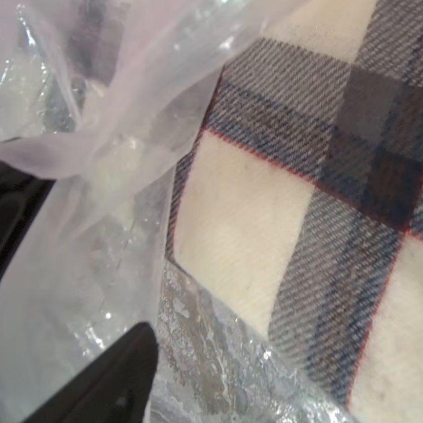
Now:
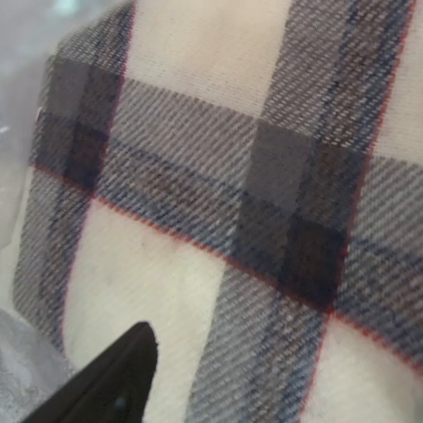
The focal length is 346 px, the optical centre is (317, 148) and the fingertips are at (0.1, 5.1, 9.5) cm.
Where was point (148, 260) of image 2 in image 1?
[248, 181]
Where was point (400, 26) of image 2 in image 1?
out of view
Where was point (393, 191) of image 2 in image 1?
out of view
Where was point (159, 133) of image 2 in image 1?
[264, 76]
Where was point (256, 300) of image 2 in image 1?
[340, 218]
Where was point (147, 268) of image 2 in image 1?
[247, 187]
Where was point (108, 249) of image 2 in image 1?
[215, 171]
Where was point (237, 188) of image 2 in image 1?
[329, 123]
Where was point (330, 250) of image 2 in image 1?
[410, 177]
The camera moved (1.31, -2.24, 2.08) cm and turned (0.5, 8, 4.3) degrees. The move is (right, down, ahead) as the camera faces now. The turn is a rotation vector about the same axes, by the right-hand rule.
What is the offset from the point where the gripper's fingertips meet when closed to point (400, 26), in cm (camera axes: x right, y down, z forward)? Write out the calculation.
In image 1: out of view, so can't triangulate
Estimated depth ~ 11.3 cm
Right of the camera ~ 2.7 cm
Down from the camera ~ -3.7 cm
Offset = (right, down, depth) - fingertips = (2.7, -3.7, 11.3) - (0.1, 5.1, 9.5) = (2.6, -8.8, 1.8) cm
Between the fingers? no
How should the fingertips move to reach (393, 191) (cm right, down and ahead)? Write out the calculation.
In image 1: out of view, so can't triangulate
Estimated depth ~ 11.1 cm
Right of the camera = (x - centre x) * depth / focal length = (393 - 317) * 11.1 / 346 = 2.4 cm
Down from the camera = (y - centre y) * depth / focal length = (191 - 148) * 11.1 / 346 = 1.4 cm
Offset = (right, down, depth) - fingertips = (2.4, 1.4, 11.1) - (0.1, 5.1, 9.5) = (2.3, -3.7, 1.6) cm
Between the fingers? no
